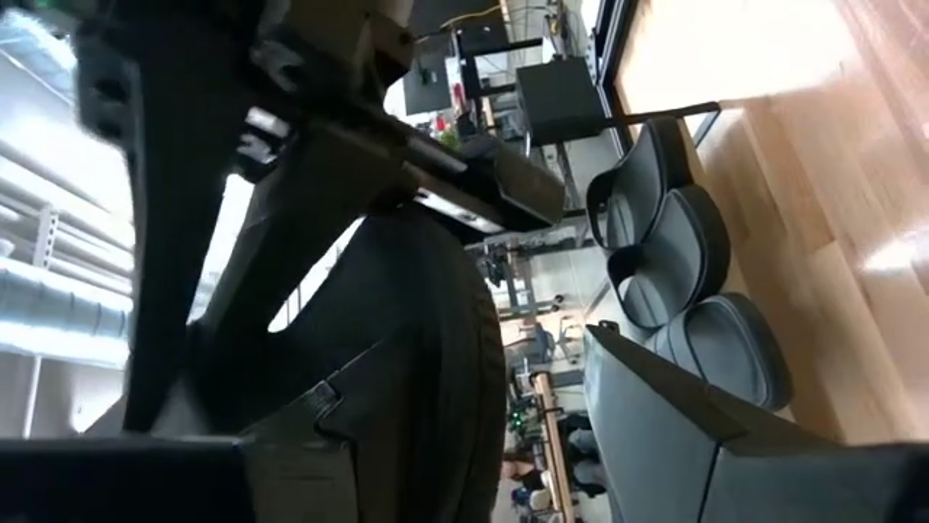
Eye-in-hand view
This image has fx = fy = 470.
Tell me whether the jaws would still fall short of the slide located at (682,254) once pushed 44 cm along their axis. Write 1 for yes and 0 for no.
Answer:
0
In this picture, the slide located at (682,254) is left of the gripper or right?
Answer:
right
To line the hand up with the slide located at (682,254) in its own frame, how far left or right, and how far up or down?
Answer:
right 17.6 cm, down 7.5 cm
